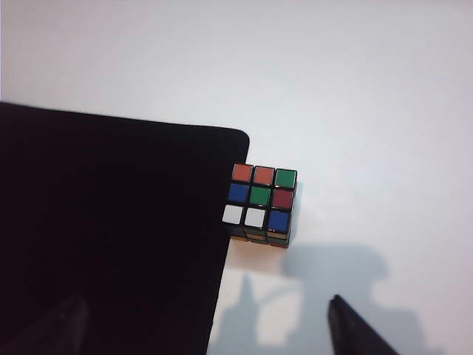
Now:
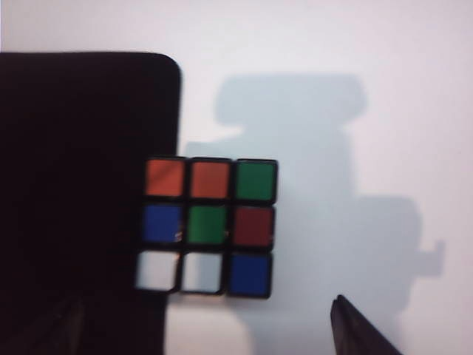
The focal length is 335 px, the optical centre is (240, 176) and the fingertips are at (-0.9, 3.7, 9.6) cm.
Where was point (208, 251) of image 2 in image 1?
[258, 208]
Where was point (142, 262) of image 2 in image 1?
[226, 209]
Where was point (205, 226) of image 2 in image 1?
[258, 196]
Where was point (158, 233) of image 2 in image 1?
[236, 197]
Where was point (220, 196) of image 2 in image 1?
[267, 183]
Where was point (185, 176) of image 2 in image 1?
[252, 173]
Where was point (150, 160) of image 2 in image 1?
[236, 164]
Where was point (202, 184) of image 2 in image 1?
[259, 177]
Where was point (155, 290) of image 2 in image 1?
[231, 223]
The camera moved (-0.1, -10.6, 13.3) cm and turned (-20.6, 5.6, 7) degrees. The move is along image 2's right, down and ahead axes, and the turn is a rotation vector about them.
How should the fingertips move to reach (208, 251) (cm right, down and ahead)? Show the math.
Match in image 1: (258, 208)
Lens distortion: small
Corrected for the turn = (258, 208) rotated by (20.6, -5.6, -7) degrees = (221, 85)
Disparity in y = 85 - 251 = -166 px
Pixels from centre = 85 - 176 = -91 px
Depth = (focal length × move down - pixels from centre × move ahead) / disparity = (335 × (-10.6) - (-91) × 13.3) / (-166) = (-3551 - (-1210.3)) / (-166) = -2340.7 / (-166) = 14.1 cm
Right of the camera = (x - centre x) × depth / focal length = (208 - 240) × 14.1 / 335 = -1.3 cm
Down from the camera = (y - centre y) × depth / focal length = (251 - 176) × 14.1 / 335 = 3.2 cm
From the fingertips = (right, down, depth) - fingertips = (-1.3, 3.2, 14.1) - (-0.9, 3.7, 9.6) = (-0.4, -0.5, 4.5) cm
Would the fingertips close on that exact spot? no
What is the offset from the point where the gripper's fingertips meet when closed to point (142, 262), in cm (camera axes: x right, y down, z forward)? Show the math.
Match in image 1: (226, 209)
Lens distortion: small
Corrected for the turn = (226, 209) rotated by (20.6, -5.6, -7) degrees = (188, 90)
Disparity in y = 90 - 262 = -172 px
Pixels from centre = 90 - 176 = -86 px
Depth = (focal length × move down - pixels from centre × move ahead) / disparity = (335 × (-10.6) - (-86) × 13.3) / (-172) = (-3551 - (-1143.8)) / (-172) = -2407.2 / (-172) = 14.0 cm
Right of the camera = (x - centre x) × depth / focal length = (142 - 240) × 14.0 / 335 = -4.1 cm
Down from the camera = (y - centre y) × depth / focal length = (262 - 176) × 14.0 / 335 = 3.6 cm
From the fingertips = (right, down, depth) - fingertips = (-4.1, 3.6, 14.0) - (-0.9, 3.7, 9.6) = (-3.2, -0.1, 4.4) cm
Would the fingertips close on that exact spot? no
